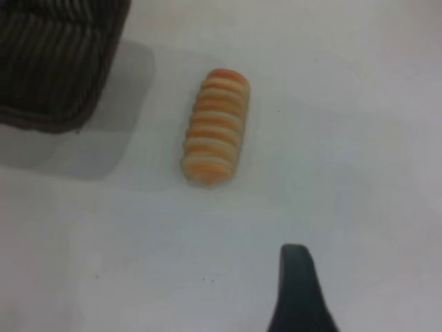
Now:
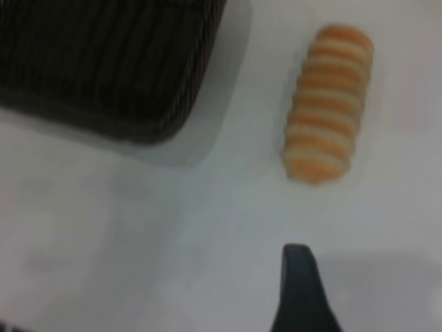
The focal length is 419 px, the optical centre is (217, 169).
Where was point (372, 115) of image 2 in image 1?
[251, 137]
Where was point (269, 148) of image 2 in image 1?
[171, 161]
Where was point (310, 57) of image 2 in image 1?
[202, 90]
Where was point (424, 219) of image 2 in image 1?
[293, 212]
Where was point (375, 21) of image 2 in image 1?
[250, 72]
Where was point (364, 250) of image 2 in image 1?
[250, 239]
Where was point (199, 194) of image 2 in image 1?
[108, 200]
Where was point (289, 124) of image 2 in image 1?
[187, 139]
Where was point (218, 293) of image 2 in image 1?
[125, 285]
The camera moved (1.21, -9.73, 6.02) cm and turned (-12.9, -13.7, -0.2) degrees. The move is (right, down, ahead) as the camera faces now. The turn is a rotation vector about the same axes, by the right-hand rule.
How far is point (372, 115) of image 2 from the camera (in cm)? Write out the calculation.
Match in image 1: (251, 137)
Lens distortion: small
Without the rotation = (251, 137) rotated by (12.9, 13.7, 0.2) degrees = (361, 34)
Disparity in y = 34 - 115 = -81 px
Pixels from centre = 34 - 169 = -135 px
Depth = (focal length × move down - pixels from centre × move ahead) / disparity = (419 × (-9.73) - (-135) × 6.02) / (-81) = (-4076.87 - (-812.7)) / (-81) = -3264.17 / (-81) = 40.3 cm
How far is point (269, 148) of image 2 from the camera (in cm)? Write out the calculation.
Match in image 1: (171, 161)
Lens distortion: small
Without the rotation = (171, 161) rotated by (12.9, 13.7, 0.2) degrees = (272, 64)
Disparity in y = 64 - 148 = -84 px
Pixels from centre = 64 - 169 = -105 px
Depth = (focal length × move down - pixels from centre × move ahead) / disparity = (419 × (-9.73) - (-105) × 6.02) / (-84) = (-4076.87 - (-632.1)) / (-84) = -3444.77 / (-84) = 41.0 cm
